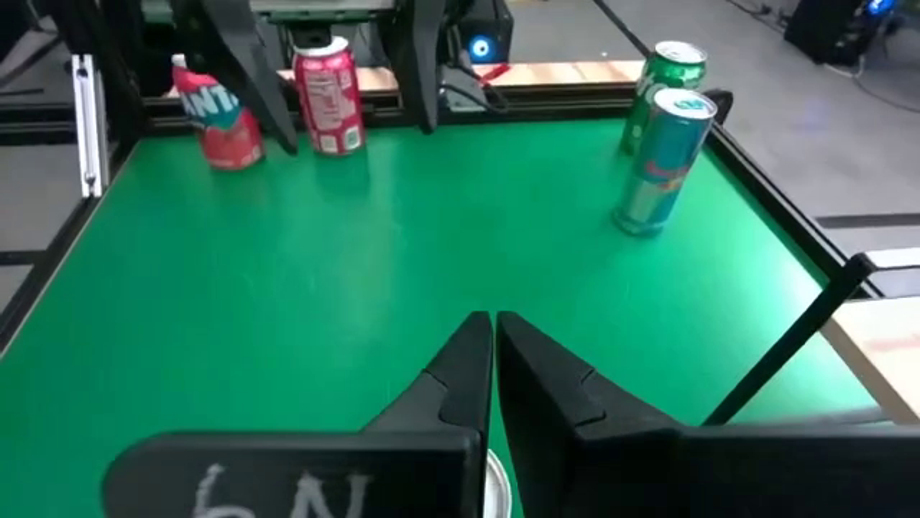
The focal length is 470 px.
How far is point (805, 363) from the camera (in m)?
0.377
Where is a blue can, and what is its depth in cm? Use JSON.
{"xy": [679, 127], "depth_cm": 39.0}
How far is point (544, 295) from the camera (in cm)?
41.7
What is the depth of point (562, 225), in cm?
48.5
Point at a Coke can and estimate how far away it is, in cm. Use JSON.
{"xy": [324, 65], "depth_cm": 47.7}
